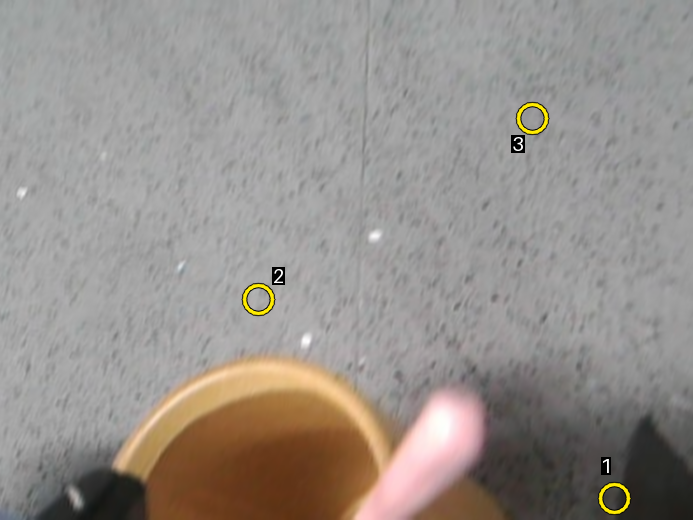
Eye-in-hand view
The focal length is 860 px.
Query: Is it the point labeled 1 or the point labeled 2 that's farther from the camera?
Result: The point labeled 2.
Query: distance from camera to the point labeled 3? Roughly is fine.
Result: 37 centimeters.
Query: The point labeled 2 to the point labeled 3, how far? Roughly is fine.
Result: 14 centimeters.
